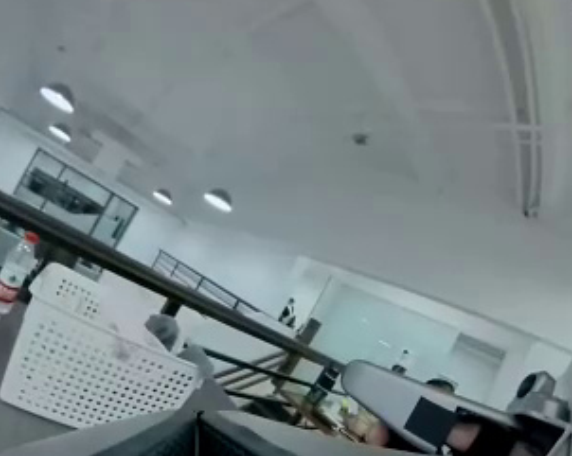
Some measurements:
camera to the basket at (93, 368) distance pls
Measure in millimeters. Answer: 341mm
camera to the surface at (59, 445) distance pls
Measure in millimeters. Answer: 49mm
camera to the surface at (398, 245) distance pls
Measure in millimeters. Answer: 4158mm
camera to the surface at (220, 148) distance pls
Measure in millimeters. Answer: 4909mm
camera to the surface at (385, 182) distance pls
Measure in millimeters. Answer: 4212mm
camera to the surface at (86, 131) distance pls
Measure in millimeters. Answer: 5121mm
